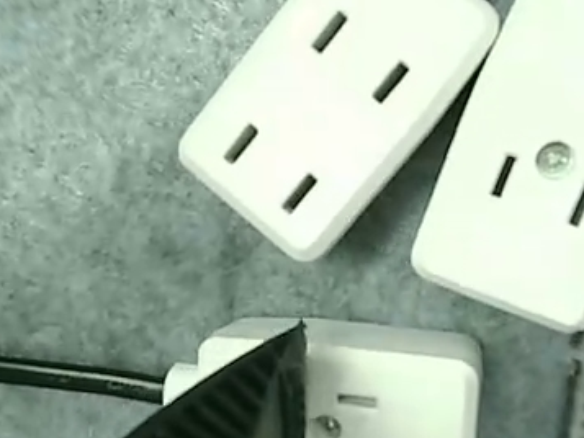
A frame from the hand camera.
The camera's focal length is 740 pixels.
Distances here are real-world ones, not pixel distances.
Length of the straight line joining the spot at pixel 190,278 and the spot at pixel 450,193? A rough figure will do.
They're about 58 mm apart.
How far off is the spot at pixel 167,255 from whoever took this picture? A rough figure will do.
Roughly 145 mm from the viewpoint.
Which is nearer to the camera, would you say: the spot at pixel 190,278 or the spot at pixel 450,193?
The spot at pixel 450,193 is closer to the camera.
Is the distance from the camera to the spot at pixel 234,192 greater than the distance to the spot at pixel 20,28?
no
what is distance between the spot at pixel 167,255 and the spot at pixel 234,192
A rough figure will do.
I'd say 35 mm.
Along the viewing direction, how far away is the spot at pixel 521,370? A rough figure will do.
That's 131 mm.
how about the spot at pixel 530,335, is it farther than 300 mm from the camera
no
